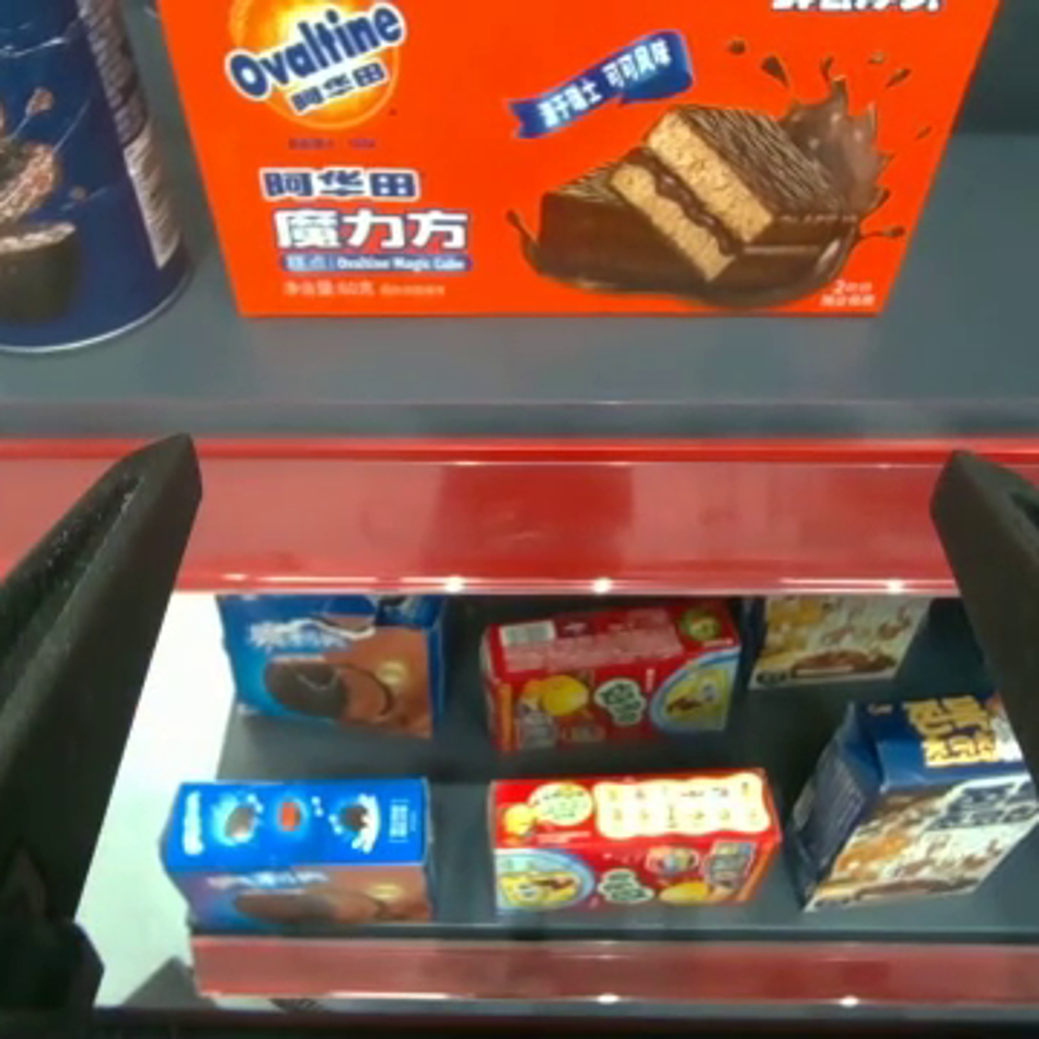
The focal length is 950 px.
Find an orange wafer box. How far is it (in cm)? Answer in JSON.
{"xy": [561, 145], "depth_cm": 21.8}
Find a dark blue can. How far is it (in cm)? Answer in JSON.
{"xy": [15, 160], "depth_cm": 21.6}
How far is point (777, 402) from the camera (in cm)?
22.9
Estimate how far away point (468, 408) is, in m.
0.23
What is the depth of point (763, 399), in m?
0.23
